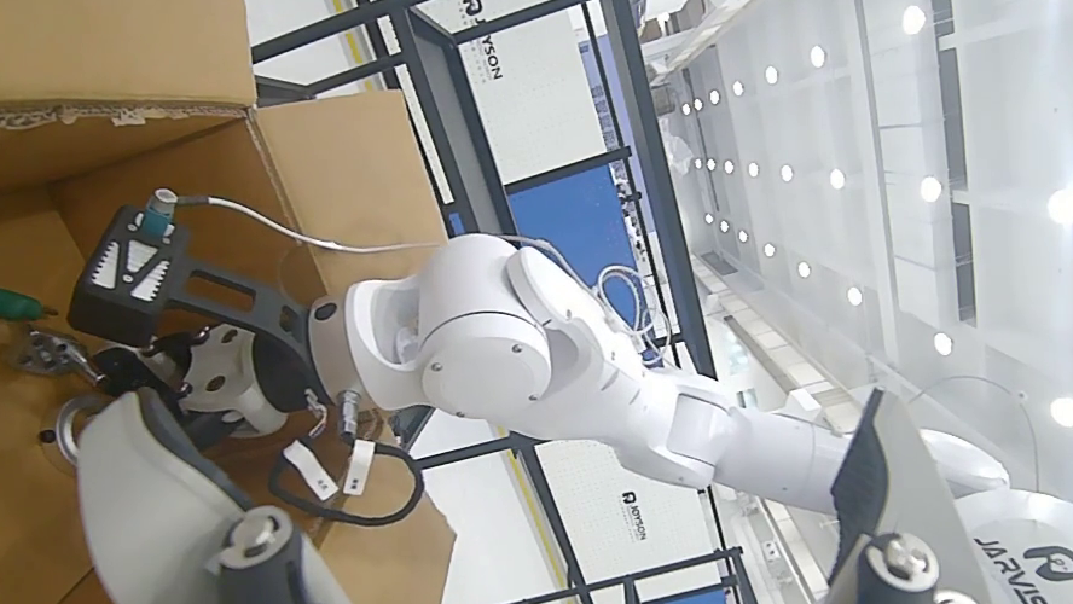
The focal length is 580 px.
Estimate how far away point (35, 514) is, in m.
0.307
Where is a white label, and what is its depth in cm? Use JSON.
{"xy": [325, 483], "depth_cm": 33.7}
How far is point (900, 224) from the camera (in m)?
5.402
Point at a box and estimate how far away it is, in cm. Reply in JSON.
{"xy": [51, 23], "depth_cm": 20.0}
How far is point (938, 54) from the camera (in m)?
4.553
